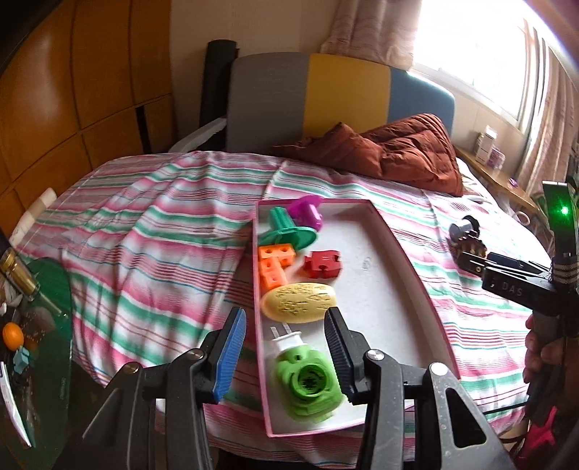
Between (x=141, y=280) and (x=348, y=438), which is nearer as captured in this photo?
(x=348, y=438)

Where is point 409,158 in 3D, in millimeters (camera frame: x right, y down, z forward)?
(303, -229, 443)

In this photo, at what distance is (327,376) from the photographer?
149 mm

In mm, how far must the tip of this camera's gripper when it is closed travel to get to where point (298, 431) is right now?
118

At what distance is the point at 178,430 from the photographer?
3.8cm

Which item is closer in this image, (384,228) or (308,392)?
(308,392)

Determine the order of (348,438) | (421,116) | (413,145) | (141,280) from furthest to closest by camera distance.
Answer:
(421,116) → (413,145) → (141,280) → (348,438)

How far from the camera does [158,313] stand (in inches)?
8.72

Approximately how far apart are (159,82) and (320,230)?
1.379 metres

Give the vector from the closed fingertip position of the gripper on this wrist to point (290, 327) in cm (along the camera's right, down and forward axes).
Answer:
(0.6, 4.0, 8.7)

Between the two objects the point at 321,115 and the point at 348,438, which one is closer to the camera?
the point at 348,438

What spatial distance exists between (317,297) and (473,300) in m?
0.265

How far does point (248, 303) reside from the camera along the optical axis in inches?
9.38

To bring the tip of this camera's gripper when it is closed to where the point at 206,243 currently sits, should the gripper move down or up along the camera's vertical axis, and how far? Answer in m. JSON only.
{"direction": "up", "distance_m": 0.049}

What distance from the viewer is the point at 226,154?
533 millimetres

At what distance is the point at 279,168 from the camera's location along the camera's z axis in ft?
1.464

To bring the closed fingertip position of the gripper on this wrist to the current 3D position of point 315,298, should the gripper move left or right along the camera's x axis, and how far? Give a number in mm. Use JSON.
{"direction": "right", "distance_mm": 30}

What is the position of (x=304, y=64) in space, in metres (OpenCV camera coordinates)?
(0.091, -0.843, 0.730)

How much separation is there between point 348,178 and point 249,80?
0.803 meters

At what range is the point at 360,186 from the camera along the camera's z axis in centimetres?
42.3

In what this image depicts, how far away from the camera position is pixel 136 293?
23.3cm

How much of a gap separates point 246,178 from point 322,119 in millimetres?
672

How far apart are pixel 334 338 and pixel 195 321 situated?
0.557 feet

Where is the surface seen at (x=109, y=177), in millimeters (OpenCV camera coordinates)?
(-529, -229, 491)

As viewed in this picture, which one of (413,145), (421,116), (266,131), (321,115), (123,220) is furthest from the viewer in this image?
(266,131)

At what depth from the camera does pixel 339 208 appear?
0.344 meters

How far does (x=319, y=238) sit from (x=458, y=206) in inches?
16.60
